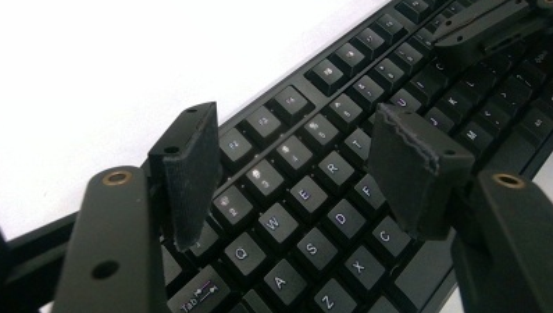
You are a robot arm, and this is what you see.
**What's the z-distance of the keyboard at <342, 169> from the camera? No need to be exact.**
6 in.

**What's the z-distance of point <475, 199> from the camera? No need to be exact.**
3 in.

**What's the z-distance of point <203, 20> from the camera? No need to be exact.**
8 in.

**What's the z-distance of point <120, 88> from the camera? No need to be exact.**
7 in.

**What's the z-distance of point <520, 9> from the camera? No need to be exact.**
6 in.

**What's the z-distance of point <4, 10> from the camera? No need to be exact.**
7 in.

